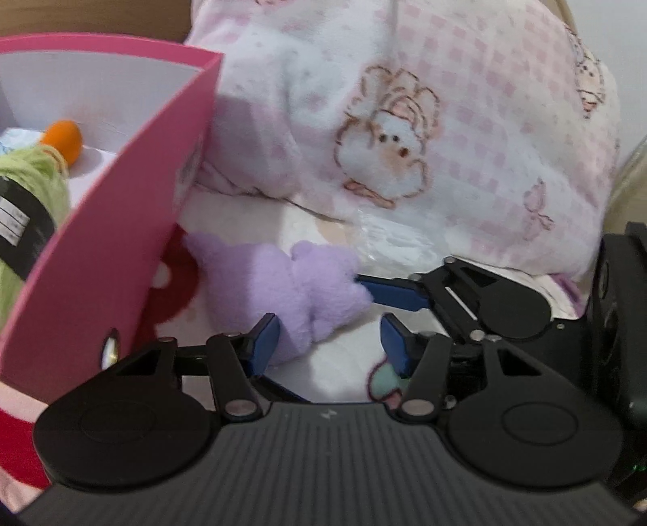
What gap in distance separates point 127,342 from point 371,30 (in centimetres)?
29.7

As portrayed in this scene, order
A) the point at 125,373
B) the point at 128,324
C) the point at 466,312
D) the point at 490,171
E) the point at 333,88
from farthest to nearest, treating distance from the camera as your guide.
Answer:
the point at 490,171
the point at 333,88
the point at 466,312
the point at 128,324
the point at 125,373

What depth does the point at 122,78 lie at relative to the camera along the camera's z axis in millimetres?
166

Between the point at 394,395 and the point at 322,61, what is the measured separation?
267mm

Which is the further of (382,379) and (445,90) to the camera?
(445,90)

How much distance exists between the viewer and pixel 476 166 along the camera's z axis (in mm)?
286

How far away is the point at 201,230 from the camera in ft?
0.710

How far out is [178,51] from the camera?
0.524ft

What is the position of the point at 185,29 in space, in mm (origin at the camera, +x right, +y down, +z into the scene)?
(-153, -242, 232)

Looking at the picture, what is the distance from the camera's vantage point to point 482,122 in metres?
0.277

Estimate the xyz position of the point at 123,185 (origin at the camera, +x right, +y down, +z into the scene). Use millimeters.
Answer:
(-76, -25, 92)

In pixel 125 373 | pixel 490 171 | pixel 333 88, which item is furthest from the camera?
pixel 490 171

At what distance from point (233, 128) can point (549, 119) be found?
36.8cm

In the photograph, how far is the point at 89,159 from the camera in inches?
7.84

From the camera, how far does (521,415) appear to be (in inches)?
1.98

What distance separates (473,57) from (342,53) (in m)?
0.148

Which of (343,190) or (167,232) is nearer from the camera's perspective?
(167,232)

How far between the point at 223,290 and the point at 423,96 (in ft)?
0.808

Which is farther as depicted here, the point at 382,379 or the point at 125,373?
the point at 382,379

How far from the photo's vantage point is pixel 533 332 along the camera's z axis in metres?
0.138

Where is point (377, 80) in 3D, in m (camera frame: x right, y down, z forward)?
(0.044, -0.150, 0.229)

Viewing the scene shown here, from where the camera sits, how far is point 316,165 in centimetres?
24.8

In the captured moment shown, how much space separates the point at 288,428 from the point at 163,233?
0.528 ft
